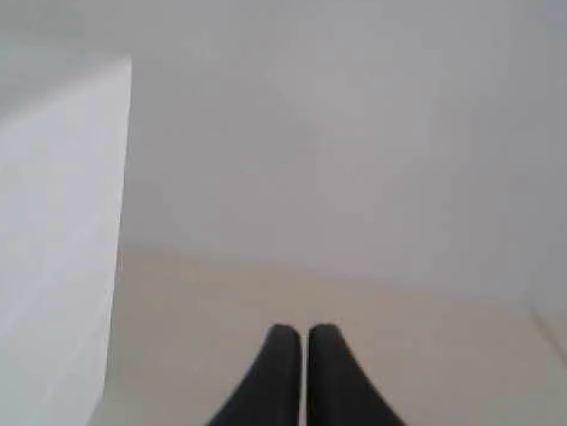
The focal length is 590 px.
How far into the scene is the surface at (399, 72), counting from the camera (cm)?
62 centimeters from the camera.

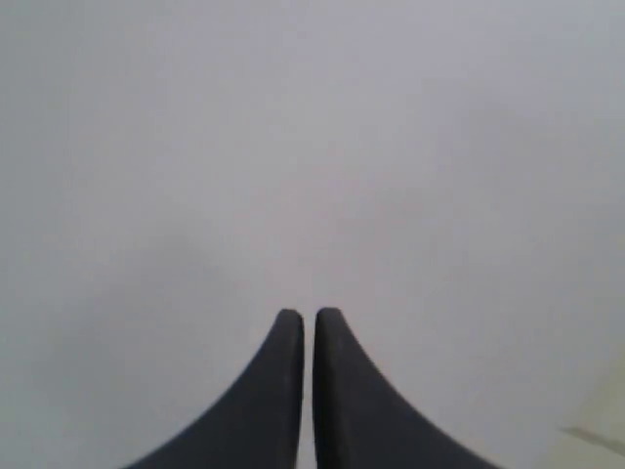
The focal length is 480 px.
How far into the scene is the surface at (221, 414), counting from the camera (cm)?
7 centimeters from the camera.

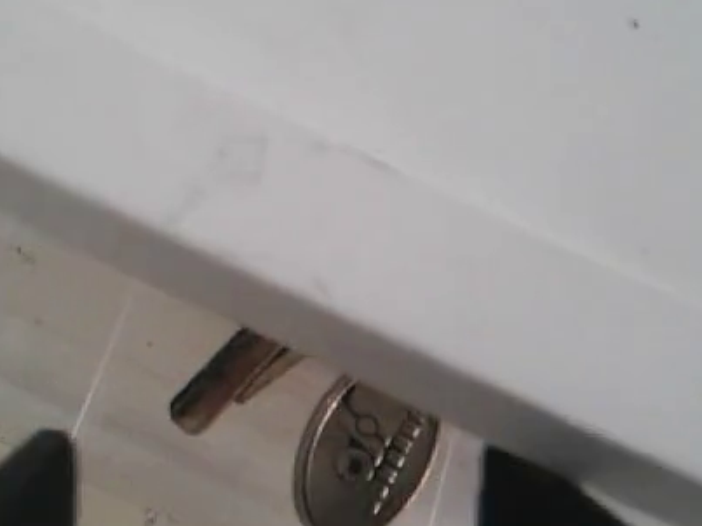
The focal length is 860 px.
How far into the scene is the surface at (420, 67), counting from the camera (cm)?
11 centimeters from the camera.

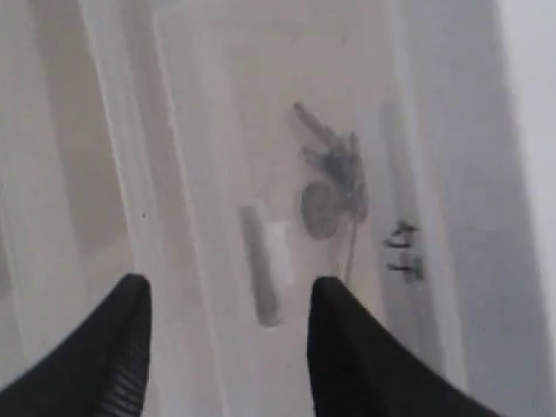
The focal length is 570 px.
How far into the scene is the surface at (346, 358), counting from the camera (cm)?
10 centimeters from the camera.

